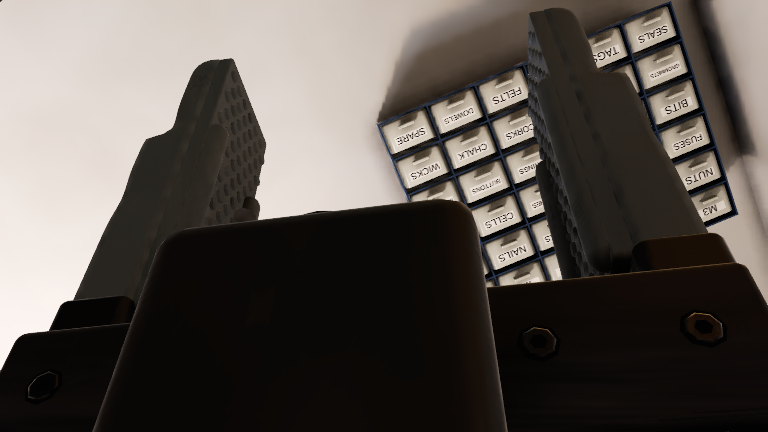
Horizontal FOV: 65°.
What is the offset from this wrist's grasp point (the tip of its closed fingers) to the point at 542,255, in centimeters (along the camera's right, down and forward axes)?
(30.3, 10.9, 100.8)

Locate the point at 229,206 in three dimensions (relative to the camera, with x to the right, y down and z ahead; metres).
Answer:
(-0.034, -0.002, 0.133)

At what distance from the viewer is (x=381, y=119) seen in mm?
1245

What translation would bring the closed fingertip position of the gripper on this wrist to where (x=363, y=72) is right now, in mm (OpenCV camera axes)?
(-42, -257, 1074)

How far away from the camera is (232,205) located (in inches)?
5.36

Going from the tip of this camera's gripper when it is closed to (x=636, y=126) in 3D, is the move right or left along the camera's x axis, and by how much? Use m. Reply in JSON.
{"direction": "right", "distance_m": 0.044}

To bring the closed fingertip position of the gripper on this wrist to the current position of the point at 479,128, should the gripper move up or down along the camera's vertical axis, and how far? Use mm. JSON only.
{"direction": "up", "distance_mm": 127}

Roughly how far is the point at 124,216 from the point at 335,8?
1171 millimetres

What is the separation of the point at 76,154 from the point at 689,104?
1197 millimetres

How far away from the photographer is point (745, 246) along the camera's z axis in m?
1.32

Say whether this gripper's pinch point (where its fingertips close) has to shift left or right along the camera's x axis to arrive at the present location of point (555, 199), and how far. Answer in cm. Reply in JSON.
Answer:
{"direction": "right", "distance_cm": 3.6}

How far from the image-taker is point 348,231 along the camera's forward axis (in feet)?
0.18

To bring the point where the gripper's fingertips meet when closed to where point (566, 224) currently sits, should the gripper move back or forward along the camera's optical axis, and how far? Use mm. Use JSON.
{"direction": "back", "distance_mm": 36}

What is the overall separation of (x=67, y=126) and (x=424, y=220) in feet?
4.41

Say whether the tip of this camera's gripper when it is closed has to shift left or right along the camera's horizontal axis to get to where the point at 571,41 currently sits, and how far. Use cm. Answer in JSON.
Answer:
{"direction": "right", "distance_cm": 3.9}

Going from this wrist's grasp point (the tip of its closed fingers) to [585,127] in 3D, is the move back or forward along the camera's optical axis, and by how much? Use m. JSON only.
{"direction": "back", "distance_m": 0.046}

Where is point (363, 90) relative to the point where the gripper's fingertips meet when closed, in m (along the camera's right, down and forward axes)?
(-0.042, -0.221, 1.080)

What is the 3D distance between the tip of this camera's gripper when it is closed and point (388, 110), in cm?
110.4

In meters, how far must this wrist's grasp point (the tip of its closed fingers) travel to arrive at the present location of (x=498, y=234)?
1.03

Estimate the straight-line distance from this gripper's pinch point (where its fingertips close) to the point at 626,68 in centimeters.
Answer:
107.7
